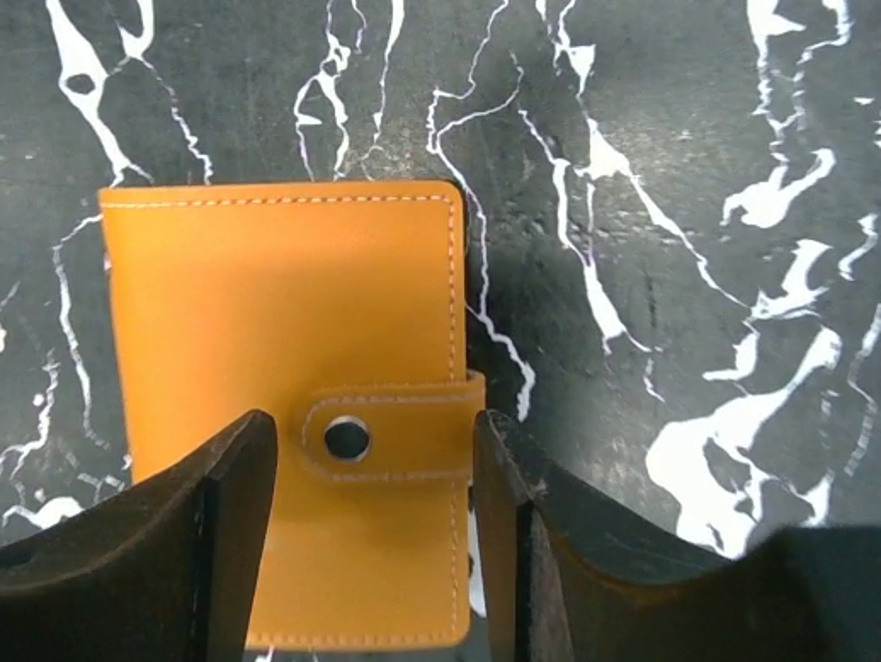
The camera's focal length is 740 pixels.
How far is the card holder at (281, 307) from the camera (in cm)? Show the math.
Physical size ≈ 10.3 cm
Edges: (288, 184), (306, 648)
Size in pixels = √((306 - 288)² + (648 - 184)²) = 464 px
Depth = focal length · physical size / size in pixels = 740 · 10.3 / 464 = 16.4 cm
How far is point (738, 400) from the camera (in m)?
0.161
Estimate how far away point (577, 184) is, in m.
0.155
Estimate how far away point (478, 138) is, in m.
0.156
